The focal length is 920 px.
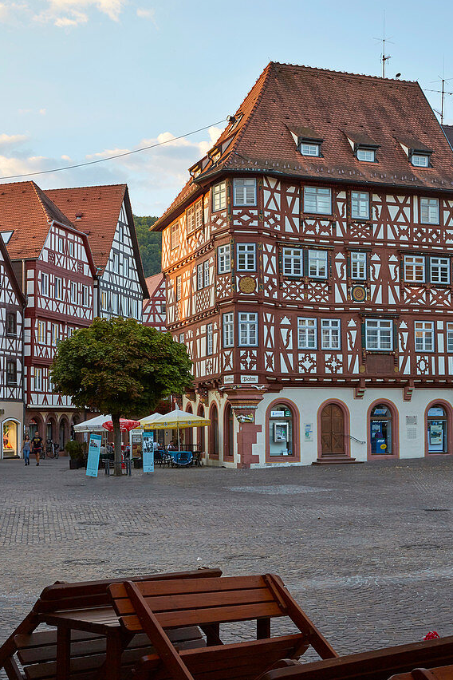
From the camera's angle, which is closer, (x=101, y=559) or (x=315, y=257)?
(x=101, y=559)

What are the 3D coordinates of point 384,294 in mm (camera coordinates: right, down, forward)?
(7293, -2080, 42944)

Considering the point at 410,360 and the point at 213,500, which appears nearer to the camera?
the point at 213,500

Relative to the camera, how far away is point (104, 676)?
472cm

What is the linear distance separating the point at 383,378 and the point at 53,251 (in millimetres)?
29667

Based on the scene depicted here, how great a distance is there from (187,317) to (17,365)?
17967mm

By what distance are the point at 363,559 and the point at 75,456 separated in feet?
94.8

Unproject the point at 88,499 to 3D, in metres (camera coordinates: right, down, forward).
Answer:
(-3.42, 3.95, 22.74)

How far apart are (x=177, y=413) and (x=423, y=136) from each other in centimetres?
1888

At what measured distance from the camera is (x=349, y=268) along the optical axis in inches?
1669

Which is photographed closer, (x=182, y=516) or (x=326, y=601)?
(x=326, y=601)

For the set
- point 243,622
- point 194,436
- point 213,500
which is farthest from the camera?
point 194,436

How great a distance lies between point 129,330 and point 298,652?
30.9 metres

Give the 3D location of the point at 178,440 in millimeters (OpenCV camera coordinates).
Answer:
(-2695, 5588, 51285)

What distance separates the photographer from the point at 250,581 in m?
4.60

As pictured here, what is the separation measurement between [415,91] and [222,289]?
17588 mm

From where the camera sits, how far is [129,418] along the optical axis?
46.5 meters

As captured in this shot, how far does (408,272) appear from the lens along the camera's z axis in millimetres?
43442

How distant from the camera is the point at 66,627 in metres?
4.69

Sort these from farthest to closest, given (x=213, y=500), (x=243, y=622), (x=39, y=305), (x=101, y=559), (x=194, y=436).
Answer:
(x=39, y=305) → (x=194, y=436) → (x=213, y=500) → (x=101, y=559) → (x=243, y=622)

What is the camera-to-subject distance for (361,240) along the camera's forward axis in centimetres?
4278

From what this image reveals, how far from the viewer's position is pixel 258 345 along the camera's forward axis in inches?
1559

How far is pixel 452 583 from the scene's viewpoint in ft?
33.1
